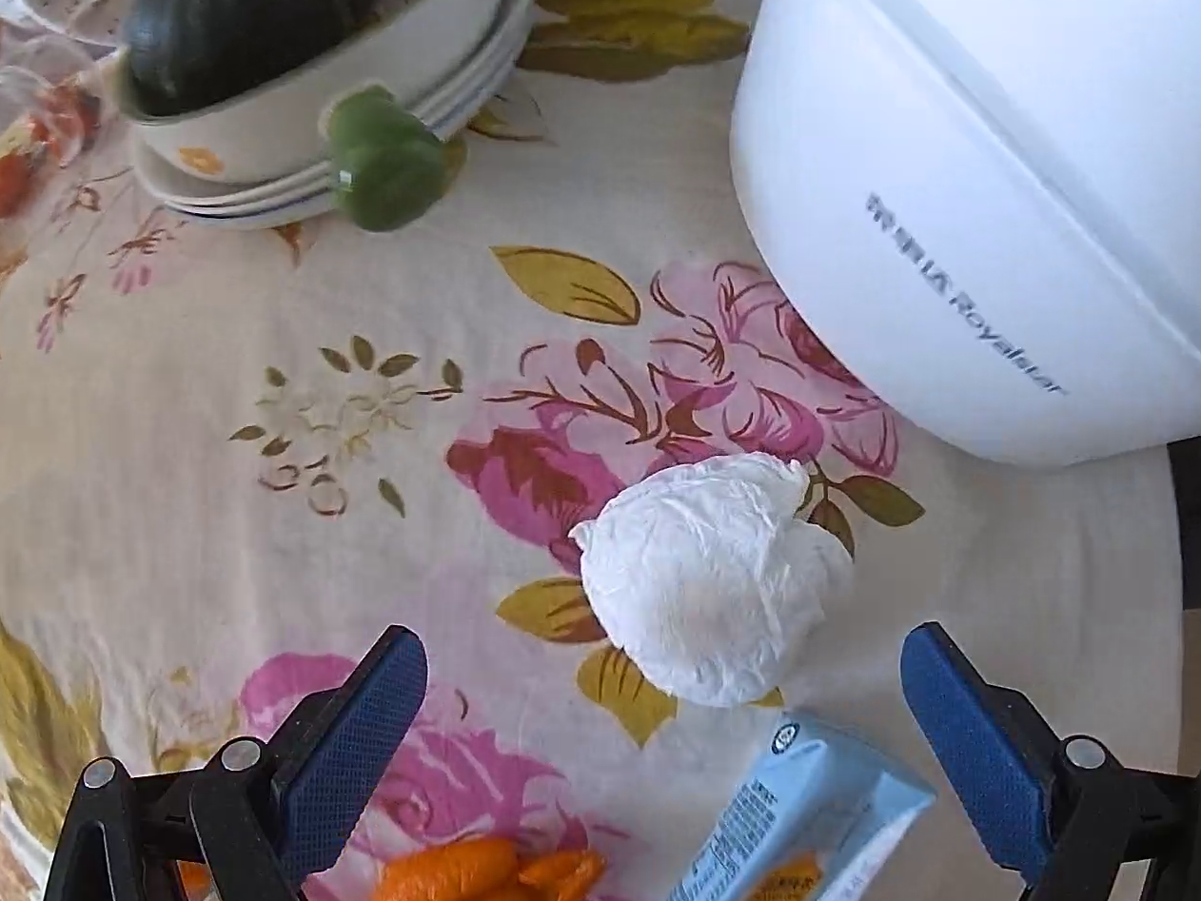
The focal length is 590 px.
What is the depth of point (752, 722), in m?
0.170
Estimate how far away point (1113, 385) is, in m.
0.106
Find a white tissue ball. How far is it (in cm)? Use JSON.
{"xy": [706, 580], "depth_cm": 13.6}
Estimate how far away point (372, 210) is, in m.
0.124
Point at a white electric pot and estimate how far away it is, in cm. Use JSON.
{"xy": [1066, 160], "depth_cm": 7.1}
